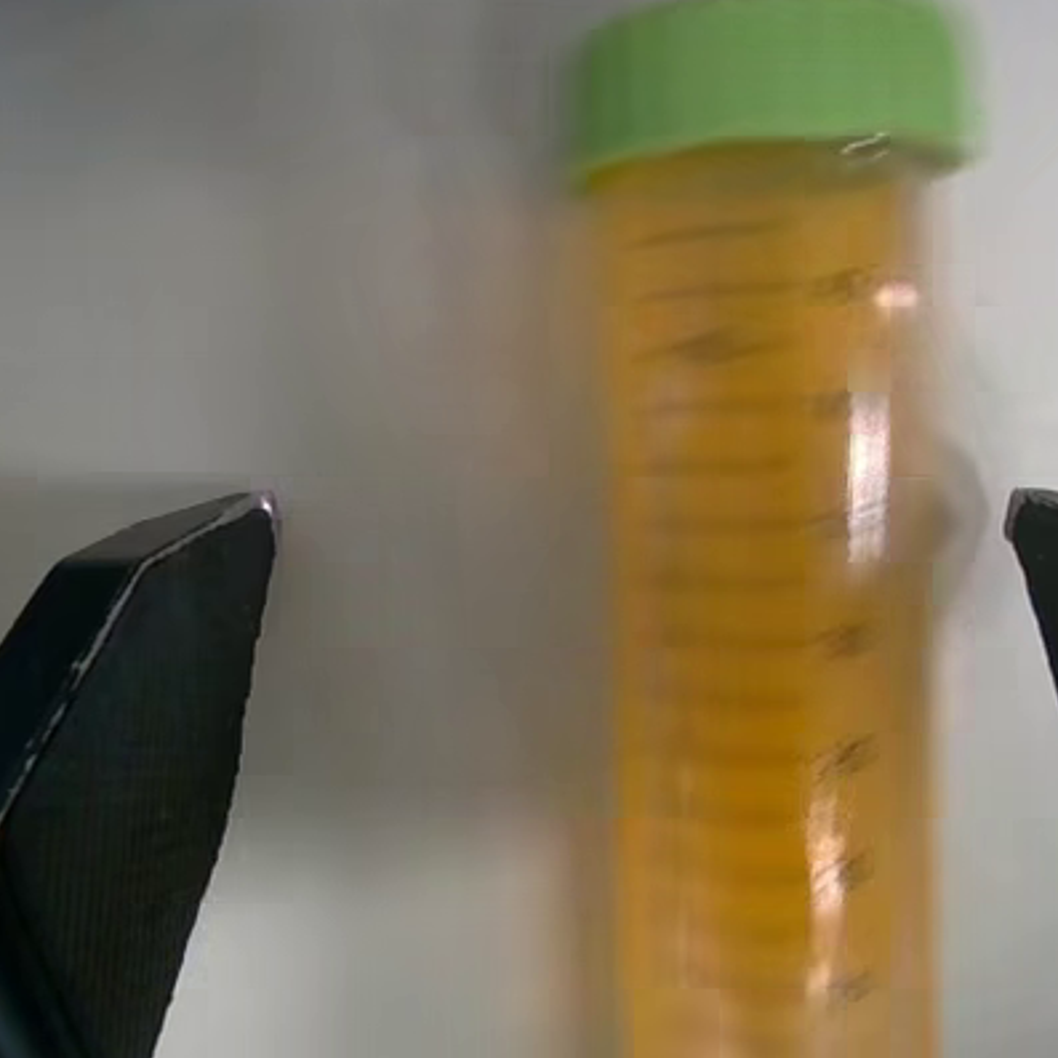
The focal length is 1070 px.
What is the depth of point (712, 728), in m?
0.091
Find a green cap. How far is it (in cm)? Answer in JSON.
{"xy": [776, 59], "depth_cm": 8.2}
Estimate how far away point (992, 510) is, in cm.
10.4
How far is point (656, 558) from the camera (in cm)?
9.4
